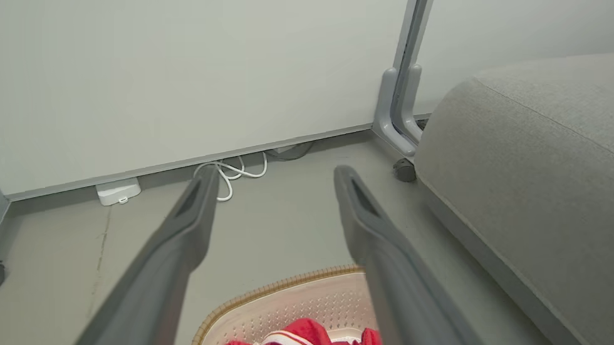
Q: Give me the depth of point (396, 156).
(A) 632 millimeters
(B) 894 millimeters
A: B
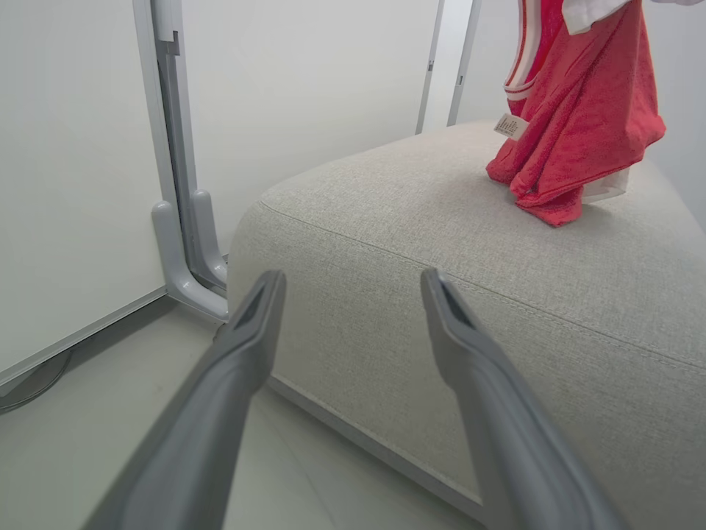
Q: Give me the depth of point (10, 185).
(A) 244 millimeters
(B) 428 millimeters
A: B
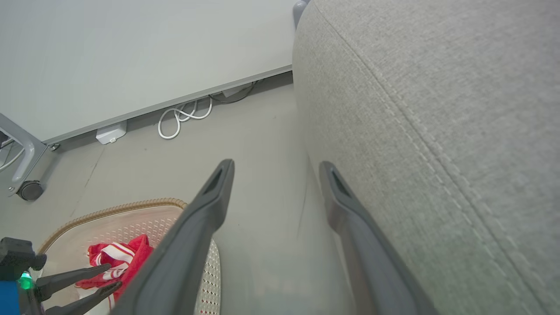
Q: Give me the depth of point (252, 300).
(A) 764 millimeters
(B) 367 millimeters
A: B
